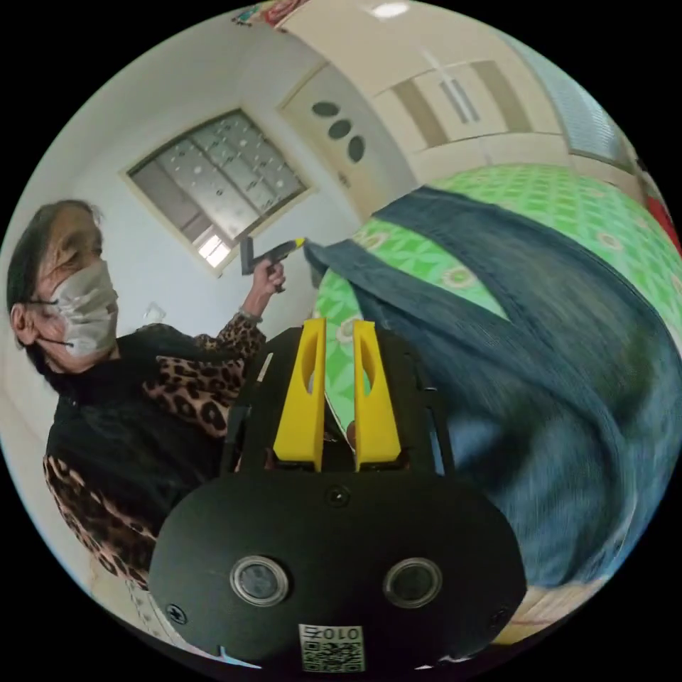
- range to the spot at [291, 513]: 1.6 inches
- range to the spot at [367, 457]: 2.4 inches
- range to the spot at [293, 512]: 1.6 inches
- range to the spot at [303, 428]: 2.7 inches
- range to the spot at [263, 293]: 20.6 inches
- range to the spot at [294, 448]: 2.4 inches
